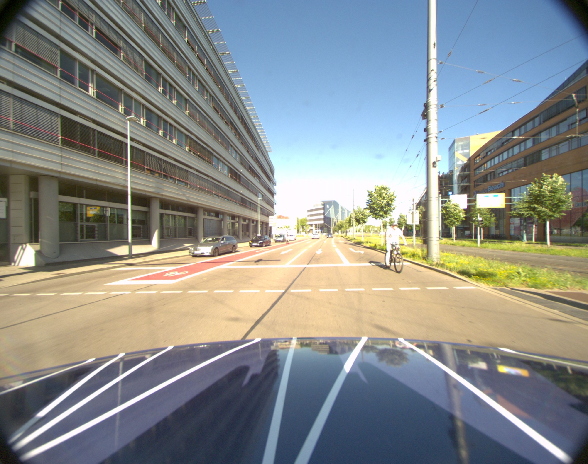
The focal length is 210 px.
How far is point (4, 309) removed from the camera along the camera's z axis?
4962mm

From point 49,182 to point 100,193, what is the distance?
2.90 m

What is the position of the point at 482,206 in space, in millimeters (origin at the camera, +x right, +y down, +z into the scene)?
(29181, -4316, 32108)

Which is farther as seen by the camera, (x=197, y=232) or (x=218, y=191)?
(x=218, y=191)

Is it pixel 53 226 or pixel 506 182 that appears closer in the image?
pixel 53 226

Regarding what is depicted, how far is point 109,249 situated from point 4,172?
5463mm

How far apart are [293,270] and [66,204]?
1265cm

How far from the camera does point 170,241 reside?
17895 millimetres

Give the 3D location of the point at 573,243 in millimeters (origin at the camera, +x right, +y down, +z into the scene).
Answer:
(34764, 1185, 25825)

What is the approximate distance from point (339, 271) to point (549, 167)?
4863 centimetres

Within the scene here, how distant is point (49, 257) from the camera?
32.2ft

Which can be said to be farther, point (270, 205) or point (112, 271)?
point (270, 205)

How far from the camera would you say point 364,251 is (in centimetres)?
1761

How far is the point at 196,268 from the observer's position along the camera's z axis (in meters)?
10.4

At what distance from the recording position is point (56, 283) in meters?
7.59

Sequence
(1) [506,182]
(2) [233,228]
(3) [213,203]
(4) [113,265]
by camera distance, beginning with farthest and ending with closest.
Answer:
1. (1) [506,182]
2. (2) [233,228]
3. (3) [213,203]
4. (4) [113,265]

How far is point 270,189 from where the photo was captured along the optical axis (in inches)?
2242

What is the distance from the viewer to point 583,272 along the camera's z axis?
29.2 feet

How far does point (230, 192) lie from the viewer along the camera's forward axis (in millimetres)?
27793

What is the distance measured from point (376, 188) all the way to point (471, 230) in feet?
194

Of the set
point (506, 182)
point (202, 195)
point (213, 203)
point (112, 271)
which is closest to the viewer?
point (112, 271)

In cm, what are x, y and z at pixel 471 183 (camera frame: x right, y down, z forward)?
(5082, -1455, 5962)

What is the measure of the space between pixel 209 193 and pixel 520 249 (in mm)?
30185
